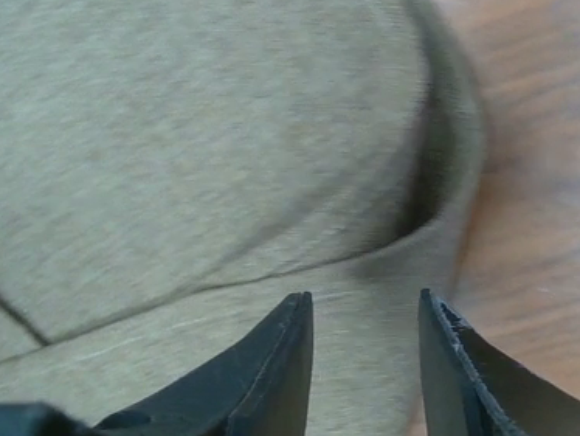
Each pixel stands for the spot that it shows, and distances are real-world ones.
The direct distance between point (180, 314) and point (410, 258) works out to nine centimetres.
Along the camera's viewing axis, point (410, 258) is eighteen centimetres out.
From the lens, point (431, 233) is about eighteen centimetres away.
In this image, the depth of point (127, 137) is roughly twenty-one centimetres.
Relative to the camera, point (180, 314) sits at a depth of twenty-two centimetres.
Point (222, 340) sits twenty-two centimetres from the camera.
